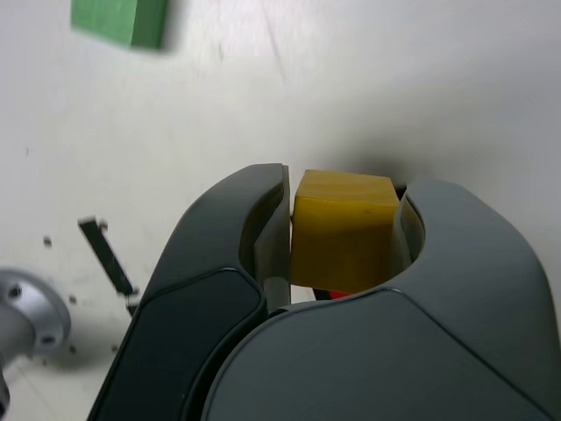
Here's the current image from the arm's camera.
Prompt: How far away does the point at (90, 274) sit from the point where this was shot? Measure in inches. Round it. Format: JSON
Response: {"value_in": 13}

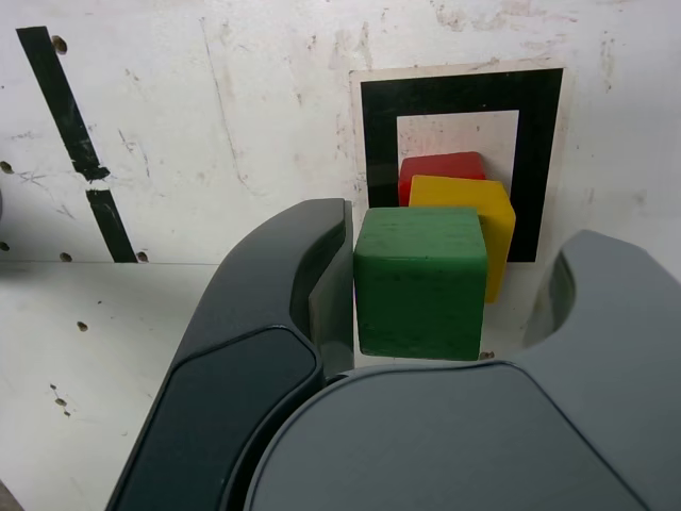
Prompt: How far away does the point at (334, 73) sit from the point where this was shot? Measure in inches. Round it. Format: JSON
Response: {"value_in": 8}

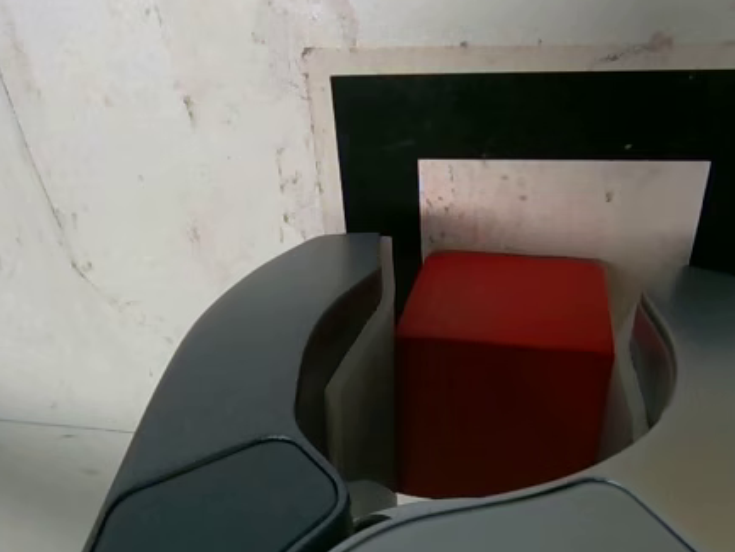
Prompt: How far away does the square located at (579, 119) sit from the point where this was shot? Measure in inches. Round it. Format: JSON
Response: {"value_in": 5}

